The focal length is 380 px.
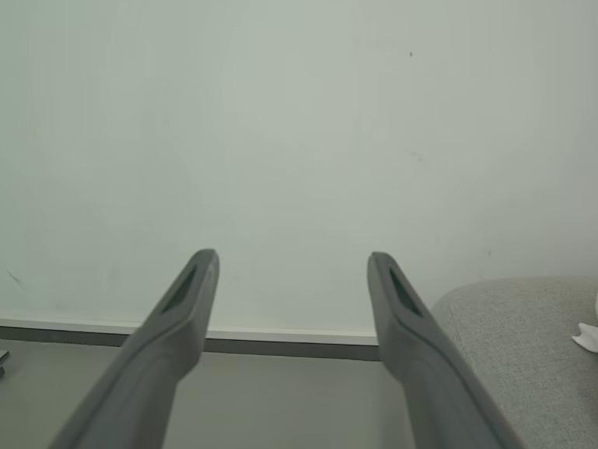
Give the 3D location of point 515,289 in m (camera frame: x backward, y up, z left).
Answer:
(-0.418, -0.072, -0.242)

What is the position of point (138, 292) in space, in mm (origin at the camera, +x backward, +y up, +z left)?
(-831, -152, 359)

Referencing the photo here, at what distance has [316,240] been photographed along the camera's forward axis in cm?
71.8

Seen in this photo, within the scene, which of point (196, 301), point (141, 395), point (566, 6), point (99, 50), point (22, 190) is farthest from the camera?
point (22, 190)

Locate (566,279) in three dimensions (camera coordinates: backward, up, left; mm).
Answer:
(-424, -63, -304)

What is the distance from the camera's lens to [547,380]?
0.972ft

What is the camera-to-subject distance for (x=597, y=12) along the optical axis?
519 mm

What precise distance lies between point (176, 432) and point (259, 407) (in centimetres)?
15.6

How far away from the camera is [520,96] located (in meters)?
0.575

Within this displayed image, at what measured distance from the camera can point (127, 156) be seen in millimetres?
712

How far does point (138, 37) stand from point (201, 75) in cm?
11.9

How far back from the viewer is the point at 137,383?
0.068m

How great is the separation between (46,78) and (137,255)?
36.8 cm

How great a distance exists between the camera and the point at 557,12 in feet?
1.731

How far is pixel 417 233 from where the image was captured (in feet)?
2.242

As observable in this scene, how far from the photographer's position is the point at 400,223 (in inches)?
26.81

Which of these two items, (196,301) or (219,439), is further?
(219,439)

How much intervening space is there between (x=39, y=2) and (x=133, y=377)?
2.641ft

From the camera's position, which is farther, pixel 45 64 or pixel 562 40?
pixel 45 64

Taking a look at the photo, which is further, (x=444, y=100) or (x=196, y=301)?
(x=444, y=100)

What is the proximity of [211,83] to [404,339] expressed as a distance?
0.640 m

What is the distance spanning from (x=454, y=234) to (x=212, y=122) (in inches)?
18.49

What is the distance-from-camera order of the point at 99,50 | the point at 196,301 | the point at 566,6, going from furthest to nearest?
the point at 99,50 → the point at 566,6 → the point at 196,301
